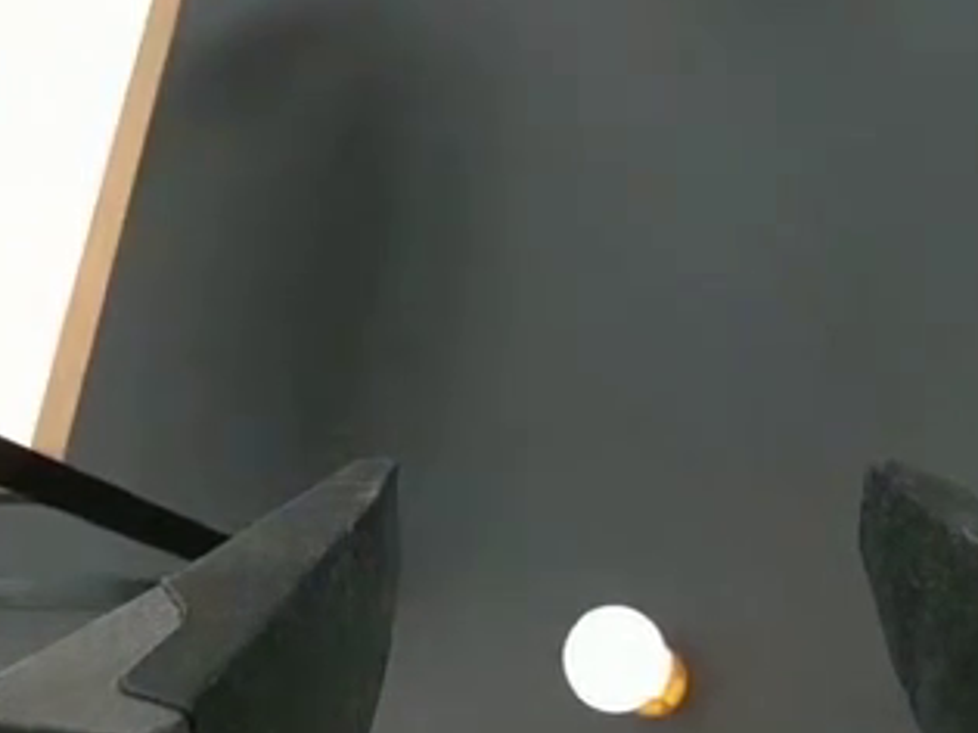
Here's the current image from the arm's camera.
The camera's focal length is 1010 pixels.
[request] Find the true width of the white cap at (613, 650). Reply in plain English.
[reply] Around 2.6 centimetres, I'd say.
[request] Quick one: depth of the white cap at (613, 650)? Reply in plain English.
[reply] Around 26.4 centimetres.
